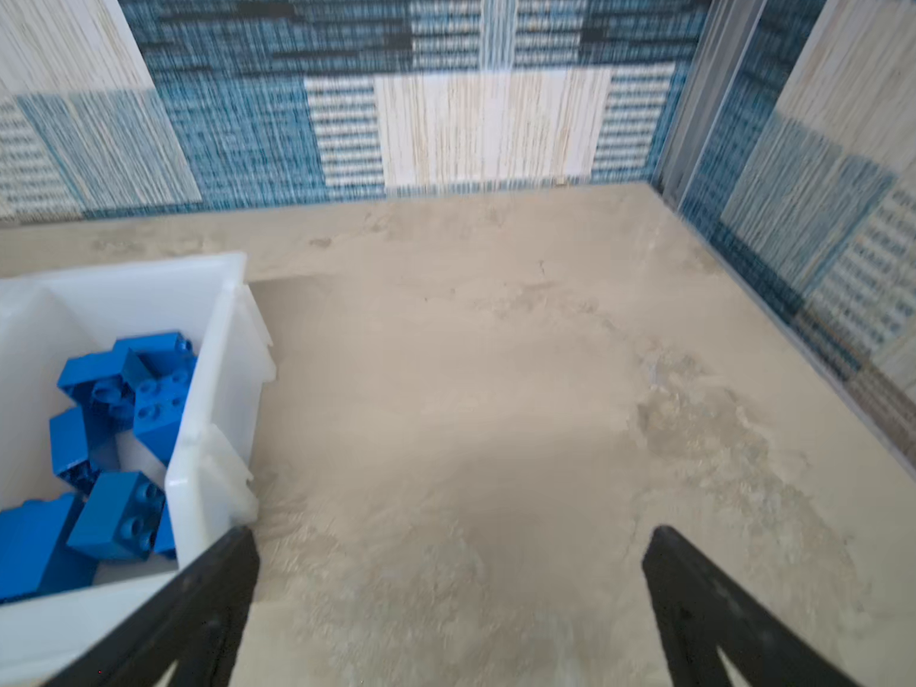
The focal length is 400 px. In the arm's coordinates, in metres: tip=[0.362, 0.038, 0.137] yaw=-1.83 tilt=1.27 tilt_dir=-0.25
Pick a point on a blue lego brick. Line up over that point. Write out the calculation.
Blue lego brick: at (116, 527)
Spot straight below the gripper: (452, 656)
Offset right in the image ≈ -0.157 m
Offset up in the image ≈ 0.041 m
Image right, in the arm's axes = (cos(yaw), sin(yaw)) = (cos(-1.83), sin(-1.83)) = (-0.256, -0.967)
Image up, in the arm's axes = (-sin(yaw), cos(yaw)) = (0.967, -0.256)
Move = offset right · image right + offset up · image up = -0.157 · (-0.256, -0.967) + 0.041 · (0.967, -0.256) = (0.080, 0.141) m
Goal = tip + move = (0.362, 0.038) + (0.080, 0.141) = (0.442, 0.179) m
Length of the move = √(0.080² + 0.141²) = 0.162 m
Lined up before the move (within 0.02 m)? 0.162 ≥ 0.02, so no
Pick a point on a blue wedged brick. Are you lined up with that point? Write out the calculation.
Blue wedged brick: at (85, 451)
Spot straight below the gripper: (452, 656)
Offset right in the image ≈ -0.192 m
Offset up in the image ≈ 0.076 m
Image right, in the arm's axes = (cos(yaw), sin(yaw)) = (cos(-1.83), sin(-1.83)) = (-0.256, -0.967)
Image up, in the arm's axes = (-sin(yaw), cos(yaw)) = (0.967, -0.256)
Move = offset right · image right + offset up · image up = -0.192 · (-0.256, -0.967) + 0.076 · (0.967, -0.256) = (0.123, 0.166) m
Goal = tip + move = (0.362, 0.038) + (0.123, 0.166) = (0.485, 0.204) m
Length of the move = √(0.123² + 0.166²) = 0.207 m
Lined up (within 0.02 m)? 0.207 ≥ 0.02, so no
